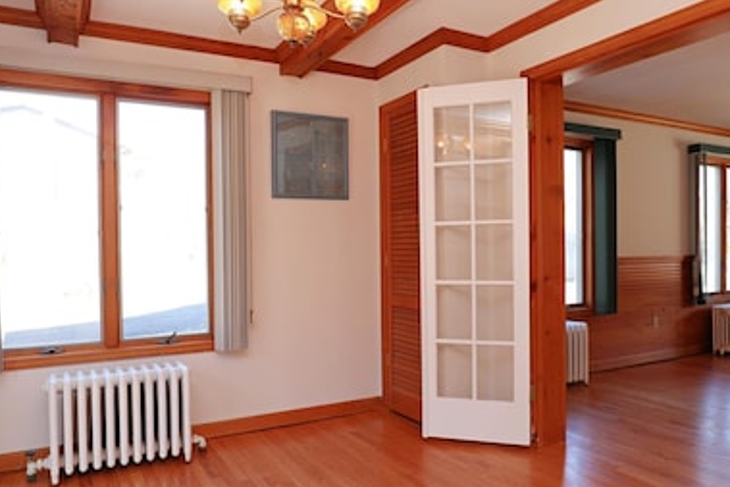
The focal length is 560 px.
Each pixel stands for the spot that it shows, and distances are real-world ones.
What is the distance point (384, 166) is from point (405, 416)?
5.76 feet

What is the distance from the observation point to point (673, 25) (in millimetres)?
2499

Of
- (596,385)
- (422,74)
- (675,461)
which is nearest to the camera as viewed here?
(675,461)

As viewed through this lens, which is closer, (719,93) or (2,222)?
(2,222)

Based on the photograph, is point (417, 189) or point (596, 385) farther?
point (596, 385)

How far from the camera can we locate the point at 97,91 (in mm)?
3291

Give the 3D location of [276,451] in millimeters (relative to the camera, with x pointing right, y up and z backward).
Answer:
(-520, -1228, -3258)

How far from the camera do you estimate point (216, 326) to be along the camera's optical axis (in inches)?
137

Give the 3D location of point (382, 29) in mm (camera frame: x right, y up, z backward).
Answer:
(105, 1274, -3373)

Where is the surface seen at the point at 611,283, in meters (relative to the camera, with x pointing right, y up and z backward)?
(2.33, -0.39, -5.23)

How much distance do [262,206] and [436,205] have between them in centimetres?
114

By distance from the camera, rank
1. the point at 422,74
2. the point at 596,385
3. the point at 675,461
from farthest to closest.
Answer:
the point at 596,385 → the point at 422,74 → the point at 675,461

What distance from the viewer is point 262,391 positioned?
3674 mm

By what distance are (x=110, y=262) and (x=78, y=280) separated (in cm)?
20

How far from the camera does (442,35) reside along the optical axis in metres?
3.41

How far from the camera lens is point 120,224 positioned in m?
3.36

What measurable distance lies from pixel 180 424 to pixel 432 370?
1.52 meters

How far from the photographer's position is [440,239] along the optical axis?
349cm

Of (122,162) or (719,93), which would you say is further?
(719,93)

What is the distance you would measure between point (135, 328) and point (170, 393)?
51cm

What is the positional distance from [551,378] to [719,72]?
277 centimetres

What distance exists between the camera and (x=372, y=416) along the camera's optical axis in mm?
3891

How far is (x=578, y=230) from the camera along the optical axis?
5.30 meters
